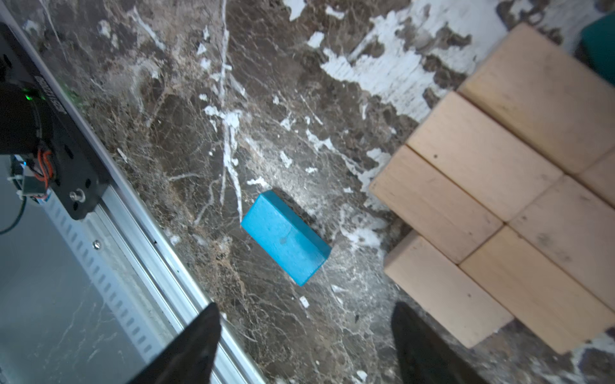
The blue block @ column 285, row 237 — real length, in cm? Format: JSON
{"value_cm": 6.0}
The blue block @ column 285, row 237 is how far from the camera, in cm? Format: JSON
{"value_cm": 14.4}
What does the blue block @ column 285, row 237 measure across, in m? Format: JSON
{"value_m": 0.032}
